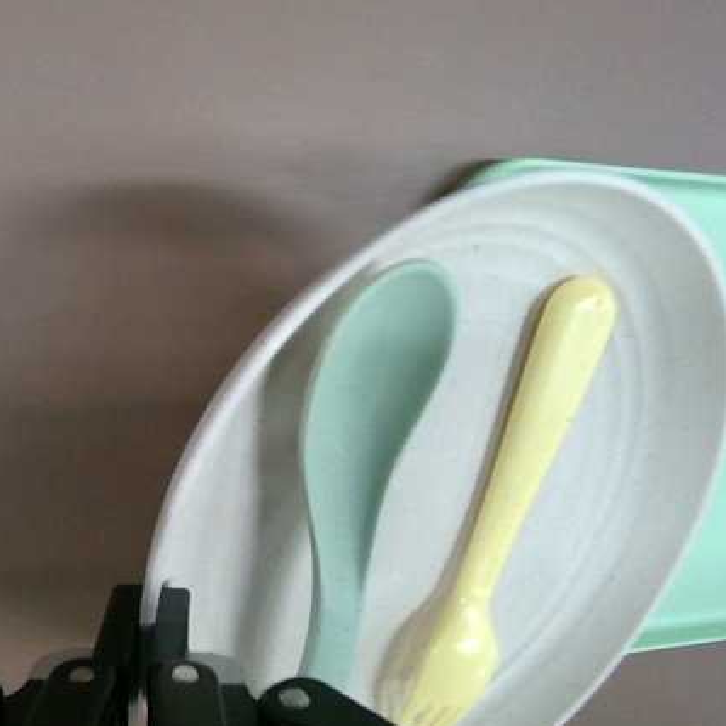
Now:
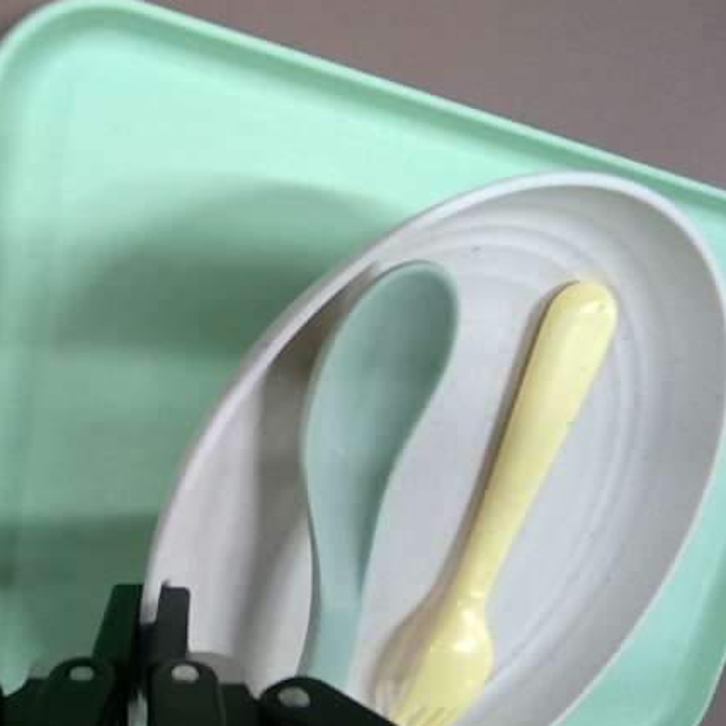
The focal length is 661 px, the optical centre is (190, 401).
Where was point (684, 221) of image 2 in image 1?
moved
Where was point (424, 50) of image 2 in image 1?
[704, 138]
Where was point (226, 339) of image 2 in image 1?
hidden
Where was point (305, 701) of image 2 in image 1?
on the gripper
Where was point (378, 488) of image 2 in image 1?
moved
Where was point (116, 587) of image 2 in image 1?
on the gripper
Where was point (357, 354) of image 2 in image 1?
moved
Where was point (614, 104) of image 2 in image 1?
out of view
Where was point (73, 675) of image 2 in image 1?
on the gripper
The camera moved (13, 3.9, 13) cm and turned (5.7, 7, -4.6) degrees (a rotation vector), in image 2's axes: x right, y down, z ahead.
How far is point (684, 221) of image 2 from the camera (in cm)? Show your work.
In image 1: it moved, so can't triangulate
Depth by eye ≈ 15.7 cm
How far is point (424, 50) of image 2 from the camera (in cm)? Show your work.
In image 1: (704, 138)
Lens distortion: small
Corrected for the turn = (704, 138) rotated by (-5.7, -7, 4.6) degrees = (587, 263)
Shift in y = 263 − 50 = 213 px
Pixels from centre = 263 − 401 = -138 px
Depth = (focal length × move down − pixels from centre × move ahead) / shift = (661 × 3.9 − (-138) × 13) / 213 = (2577.9 − (-1794)) / 213 = 4371.9 / 213 = 20.5 cm
